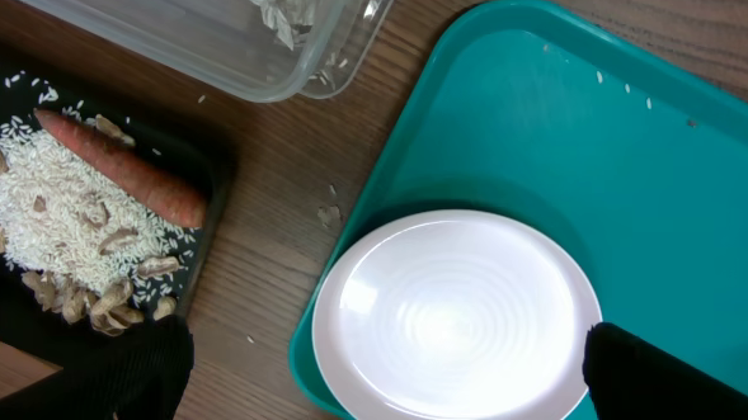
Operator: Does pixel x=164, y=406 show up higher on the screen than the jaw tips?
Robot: No.
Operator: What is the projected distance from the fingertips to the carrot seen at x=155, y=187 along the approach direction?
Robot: 156 mm in the pointing direction.
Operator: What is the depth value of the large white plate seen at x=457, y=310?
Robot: Maybe 285 mm.
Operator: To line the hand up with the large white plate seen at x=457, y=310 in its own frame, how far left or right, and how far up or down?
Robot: The gripper should go 47 mm right and 126 mm down.
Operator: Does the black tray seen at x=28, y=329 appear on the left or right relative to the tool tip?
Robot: left
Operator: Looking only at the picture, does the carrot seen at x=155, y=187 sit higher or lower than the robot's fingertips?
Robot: The carrot seen at x=155, y=187 is higher in the picture.
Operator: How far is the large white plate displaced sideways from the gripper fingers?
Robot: About 47 mm right.
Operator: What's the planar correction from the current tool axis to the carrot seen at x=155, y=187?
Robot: To center the carrot seen at x=155, y=187 on the tool axis, the gripper moves 144 mm left and 35 mm down.
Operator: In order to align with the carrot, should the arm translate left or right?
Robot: The carrot? left.
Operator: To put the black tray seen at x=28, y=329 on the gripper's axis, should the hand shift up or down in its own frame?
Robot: To aim directly at the black tray seen at x=28, y=329, the end effector must shift, in its own frame, down.
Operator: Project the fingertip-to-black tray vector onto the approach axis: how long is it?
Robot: 158 mm ahead.
